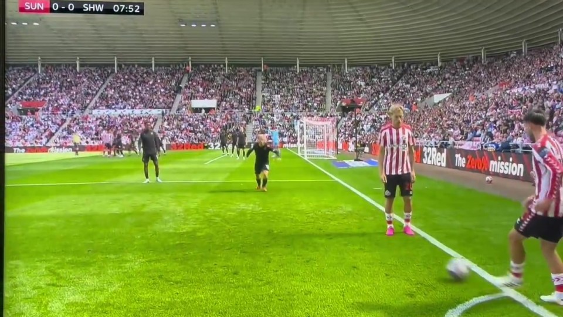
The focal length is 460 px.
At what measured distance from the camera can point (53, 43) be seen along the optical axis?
8.39m

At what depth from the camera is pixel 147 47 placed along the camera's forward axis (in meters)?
15.3

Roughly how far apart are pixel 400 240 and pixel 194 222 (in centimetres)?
345

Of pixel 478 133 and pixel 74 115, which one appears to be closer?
pixel 478 133

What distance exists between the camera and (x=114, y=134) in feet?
88.6

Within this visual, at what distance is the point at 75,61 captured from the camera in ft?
37.3

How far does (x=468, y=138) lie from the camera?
17453mm

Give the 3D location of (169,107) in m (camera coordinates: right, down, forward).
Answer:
(-6.06, -2.77, 24.73)

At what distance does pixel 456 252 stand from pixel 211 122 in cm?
2957

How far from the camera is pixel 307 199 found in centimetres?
1020

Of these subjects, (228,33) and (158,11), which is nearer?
(158,11)

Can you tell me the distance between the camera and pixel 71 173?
677 inches

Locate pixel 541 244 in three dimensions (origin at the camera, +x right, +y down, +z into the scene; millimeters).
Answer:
(2204, 728, 3885)

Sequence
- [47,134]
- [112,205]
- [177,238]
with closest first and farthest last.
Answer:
[177,238] → [112,205] → [47,134]

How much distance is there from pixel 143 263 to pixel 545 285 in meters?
4.19

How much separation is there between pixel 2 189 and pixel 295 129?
34.3 m

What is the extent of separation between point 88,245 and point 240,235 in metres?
2.05

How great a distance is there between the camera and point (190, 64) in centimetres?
1964

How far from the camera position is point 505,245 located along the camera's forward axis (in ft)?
19.4

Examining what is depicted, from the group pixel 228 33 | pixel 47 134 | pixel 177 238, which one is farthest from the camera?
pixel 47 134

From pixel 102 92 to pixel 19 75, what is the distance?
46.0 ft

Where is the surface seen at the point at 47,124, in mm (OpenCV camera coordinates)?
(-11872, -1738, 23234)

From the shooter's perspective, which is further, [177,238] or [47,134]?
[47,134]
